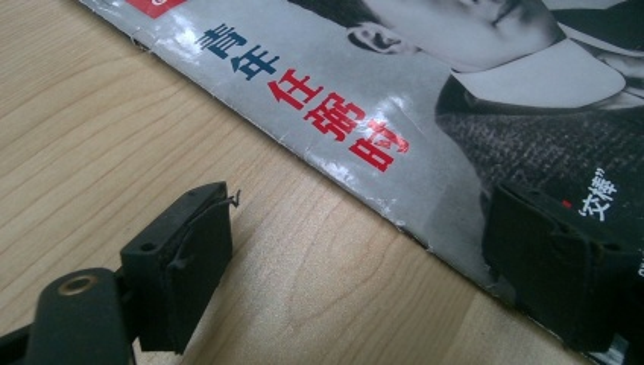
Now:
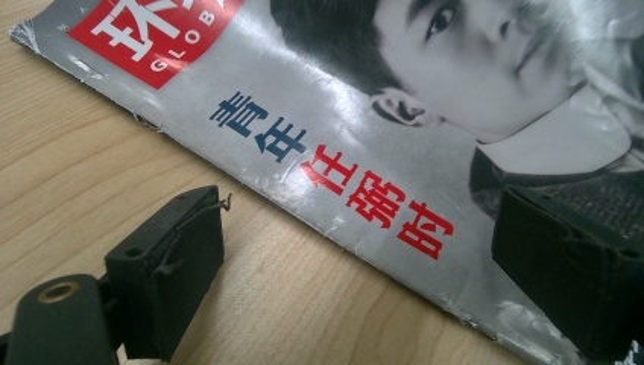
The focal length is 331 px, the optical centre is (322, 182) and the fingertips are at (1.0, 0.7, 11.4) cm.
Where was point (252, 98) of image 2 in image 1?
[235, 29]
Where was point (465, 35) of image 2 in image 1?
out of view
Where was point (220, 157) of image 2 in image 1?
[197, 73]
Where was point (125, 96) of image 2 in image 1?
[125, 23]
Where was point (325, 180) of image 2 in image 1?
[288, 97]
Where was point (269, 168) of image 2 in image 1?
[238, 84]
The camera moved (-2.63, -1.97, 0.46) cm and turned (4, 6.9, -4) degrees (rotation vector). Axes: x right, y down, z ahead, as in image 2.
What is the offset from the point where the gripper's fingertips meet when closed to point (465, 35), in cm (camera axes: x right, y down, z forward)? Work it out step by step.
Match in image 1: out of view, so can't triangulate
Depth by eye ≈ 14.9 cm
Right of the camera = (x - centre x) * depth / focal length = (465 - 322) * 14.9 / 331 = 6.4 cm
Down from the camera = (y - centre y) * depth / focal length = (35 - 182) * 14.9 / 331 = -6.6 cm
Offset = (right, down, depth) - fingertips = (6.4, -6.6, 14.9) - (1.0, 0.7, 11.4) = (5.4, -7.3, 3.5) cm
Between the fingers? no
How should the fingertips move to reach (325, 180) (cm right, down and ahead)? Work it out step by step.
Match in image 1: (288, 97)
Lens distortion: small
Corrected for the turn = (288, 97) rotated by (-4, -6.9, 4) degrees = (253, 116)
Shift in x = 253 - 325 = -72 px
Pixels from centre = 253 - 322 = -69 px
Depth = (focal length * move right - pixels from centre * move ahead) / shift = (331 * (-2.63) - (-69) * 0.46) / (-72) = (-870.53 - (-31.74)) / (-72) = -838.79 / (-72) = 11.6 cm
Right of the camera = (x - centre x) * depth / focal length = (325 - 322) * 11.6 / 331 = 0.1 cm
Down from the camera = (y - centre y) * depth / focal length = (180 - 182) * 11.6 / 331 = -0.1 cm
Offset = (right, down, depth) - fingertips = (0.1, -0.1, 11.6) - (1.0, 0.7, 11.4) = (-0.9, -0.8, 0.2) cm
Between the fingers? maybe
